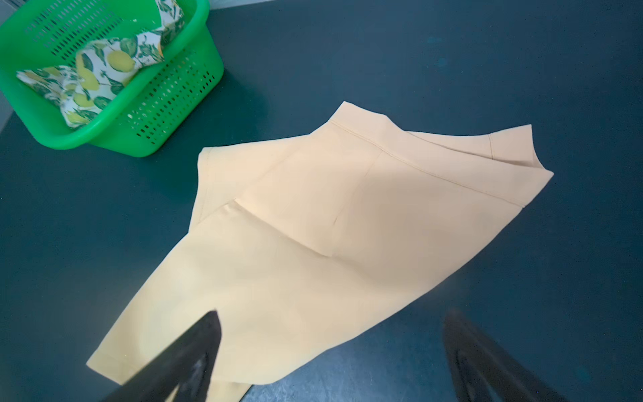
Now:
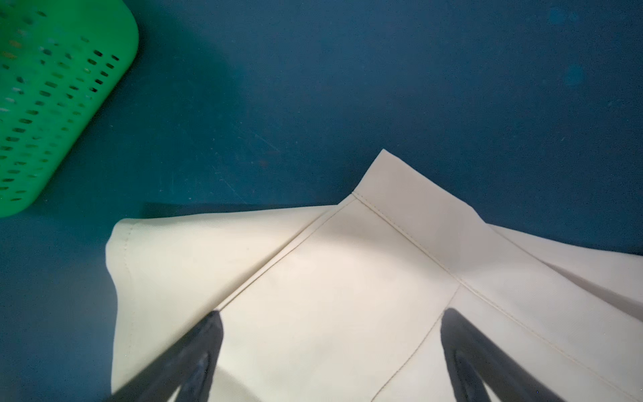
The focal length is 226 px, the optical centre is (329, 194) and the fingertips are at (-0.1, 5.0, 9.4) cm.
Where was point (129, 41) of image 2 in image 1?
[220, 70]
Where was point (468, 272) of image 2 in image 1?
[386, 145]
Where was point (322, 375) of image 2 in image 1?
[309, 210]
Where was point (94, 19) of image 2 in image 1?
[210, 57]
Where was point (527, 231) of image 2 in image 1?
[419, 131]
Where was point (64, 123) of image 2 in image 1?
[185, 105]
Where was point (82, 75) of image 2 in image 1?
[199, 82]
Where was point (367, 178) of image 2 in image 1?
[336, 113]
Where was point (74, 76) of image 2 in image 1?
[196, 82]
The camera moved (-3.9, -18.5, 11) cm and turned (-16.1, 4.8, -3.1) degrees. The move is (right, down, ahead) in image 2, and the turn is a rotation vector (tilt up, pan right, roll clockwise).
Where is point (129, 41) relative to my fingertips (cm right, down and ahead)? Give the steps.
In image 1: (220, 70)
Lens distortion: small, but non-square pixels can throw off triangulation
Depth: about 18.1 cm
Right of the camera: about -16.1 cm
Down from the camera: about -11.5 cm
From the fingertips = (right, down, depth) - fingertips = (-16.1, -11.5, 18.1) - (-0.1, 5.0, 9.4) = (-16.0, -16.5, 8.7) cm
Between the fingers? no
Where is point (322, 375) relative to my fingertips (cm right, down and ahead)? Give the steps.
In image 1: (309, 210)
Lens distortion: small
Corrected for the turn = (309, 210) rotated by (16.1, -4.8, 3.1) degrees = (290, 144)
Parallax in y = 144 - 375 = -231 px
Pixels from centre = 144 - 194 = -50 px
Depth = (focal length * move down - pixels from centre * move ahead) / parallax = (226 * (-18.5) - (-50) * 11) / (-231) = (-4181 - (-550)) / (-231) = -3631 / (-231) = 15.7 cm
Right of the camera: about -0.5 cm
Down from the camera: about 11.8 cm
From the fingertips = (right, down, depth) - fingertips = (-0.5, 11.8, 15.7) - (-0.1, 5.0, 9.4) = (-0.4, 6.8, 6.3) cm
Between the fingers? no
